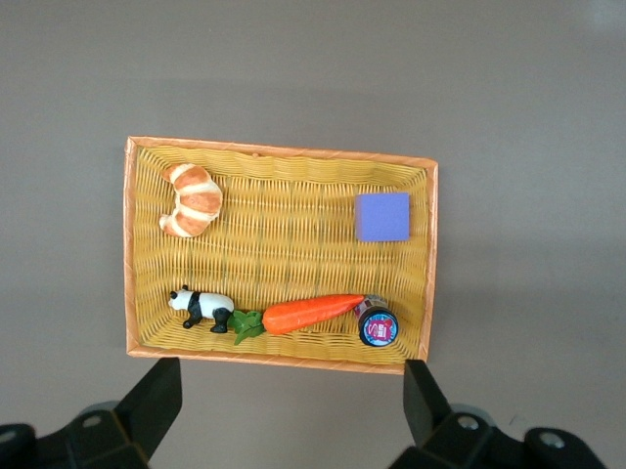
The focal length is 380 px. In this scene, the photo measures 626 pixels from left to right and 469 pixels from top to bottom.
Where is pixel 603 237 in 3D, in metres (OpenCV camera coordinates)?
(0.423, -0.001, 0.551)

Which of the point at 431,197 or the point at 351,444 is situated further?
the point at 351,444

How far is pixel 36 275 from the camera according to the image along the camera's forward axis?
54.1 cm

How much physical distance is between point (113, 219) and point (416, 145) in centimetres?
44.2

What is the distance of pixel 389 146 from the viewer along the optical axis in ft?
1.756

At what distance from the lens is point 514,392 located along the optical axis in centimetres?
56.7

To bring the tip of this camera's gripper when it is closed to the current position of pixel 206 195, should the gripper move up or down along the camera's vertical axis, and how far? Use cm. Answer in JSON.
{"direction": "up", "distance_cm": 11.8}

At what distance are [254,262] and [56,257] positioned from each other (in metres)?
0.286

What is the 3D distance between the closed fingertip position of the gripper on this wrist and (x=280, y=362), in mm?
340

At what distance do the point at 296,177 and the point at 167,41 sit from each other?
0.259m

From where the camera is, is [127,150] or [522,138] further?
[522,138]

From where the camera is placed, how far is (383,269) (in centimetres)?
54.1

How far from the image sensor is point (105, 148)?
1.734 feet

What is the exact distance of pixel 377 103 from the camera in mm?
530

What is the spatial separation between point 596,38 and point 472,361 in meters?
0.492

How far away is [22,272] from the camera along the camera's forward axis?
0.540 m

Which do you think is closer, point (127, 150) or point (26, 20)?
point (127, 150)

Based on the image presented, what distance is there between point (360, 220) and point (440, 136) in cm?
17.7

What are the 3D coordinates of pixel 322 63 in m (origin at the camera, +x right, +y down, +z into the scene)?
(0.009, -0.245, 0.525)

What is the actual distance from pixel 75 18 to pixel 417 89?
48.0cm

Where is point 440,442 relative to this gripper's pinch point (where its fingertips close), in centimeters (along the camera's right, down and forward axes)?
(4.3, -0.9, -6.6)

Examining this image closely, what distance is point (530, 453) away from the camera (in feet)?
0.309

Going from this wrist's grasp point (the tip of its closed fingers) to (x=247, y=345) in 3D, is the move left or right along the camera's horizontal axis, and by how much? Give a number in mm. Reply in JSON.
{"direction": "left", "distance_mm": 81}

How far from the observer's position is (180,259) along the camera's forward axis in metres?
0.537

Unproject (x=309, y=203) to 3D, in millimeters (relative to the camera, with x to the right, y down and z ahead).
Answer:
(-9, -50, 538)
